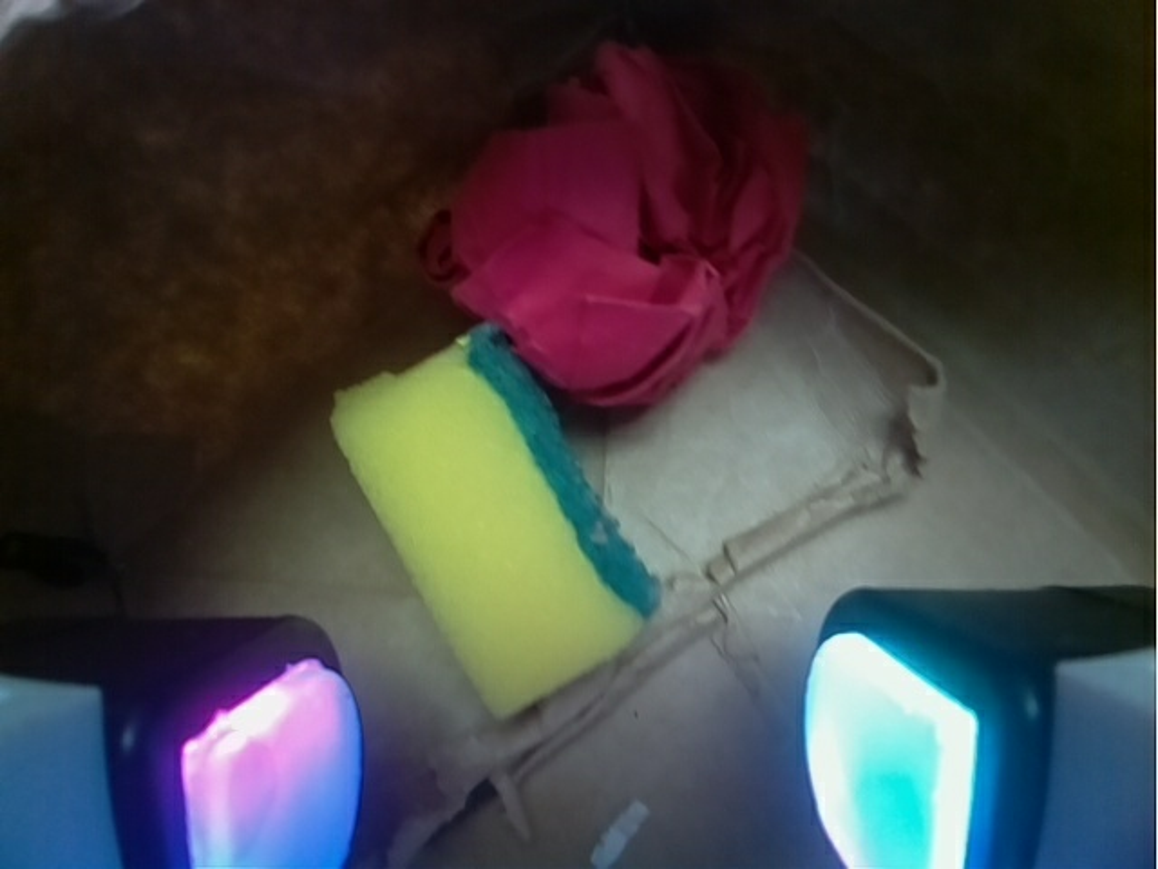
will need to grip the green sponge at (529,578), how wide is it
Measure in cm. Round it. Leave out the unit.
3
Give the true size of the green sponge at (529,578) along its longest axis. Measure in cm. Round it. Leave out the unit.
5
